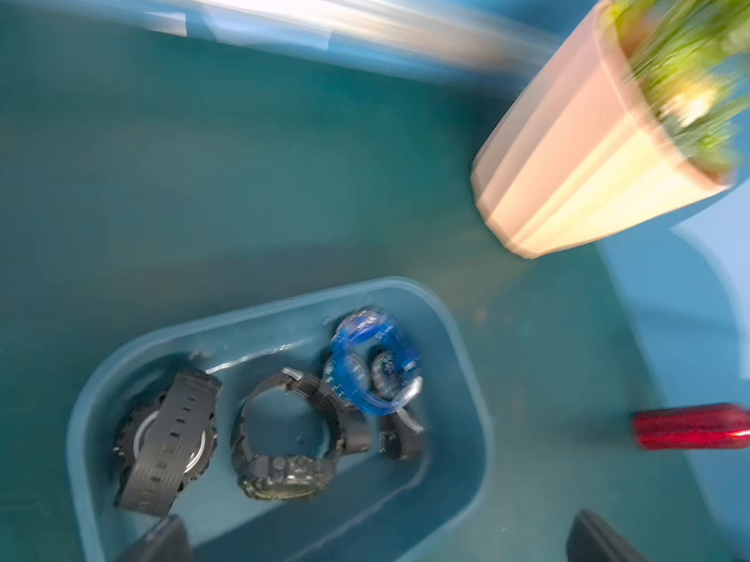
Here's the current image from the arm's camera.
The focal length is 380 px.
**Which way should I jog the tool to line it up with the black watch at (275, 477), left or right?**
In this image, the black watch at (275, 477) sits on the gripper's left.

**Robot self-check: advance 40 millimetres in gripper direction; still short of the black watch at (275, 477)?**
Yep

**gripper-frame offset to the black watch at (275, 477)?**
The TCP reaches the black watch at (275, 477) after a tool-frame translation of 59 millimetres to the left, 101 millimetres down and 88 millimetres forward.

